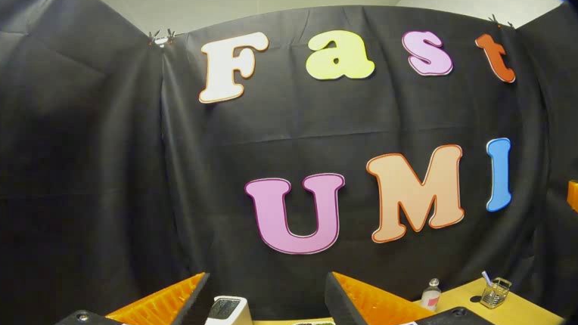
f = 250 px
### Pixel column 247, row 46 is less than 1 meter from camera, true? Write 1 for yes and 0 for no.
1

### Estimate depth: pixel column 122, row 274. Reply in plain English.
The camera is 0.475 meters from pixel column 122, row 274.

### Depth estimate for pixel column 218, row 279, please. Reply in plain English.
Its depth is about 0.732 meters.

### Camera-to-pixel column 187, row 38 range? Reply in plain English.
Its depth is about 0.837 meters.

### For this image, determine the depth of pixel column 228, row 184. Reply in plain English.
0.756 meters or so.

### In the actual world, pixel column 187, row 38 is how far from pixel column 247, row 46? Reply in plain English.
Estimated: 0.294 meters.

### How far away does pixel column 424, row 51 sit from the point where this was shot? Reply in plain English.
Looks like 0.721 meters.

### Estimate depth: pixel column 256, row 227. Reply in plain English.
I'd estimate 0.736 meters.

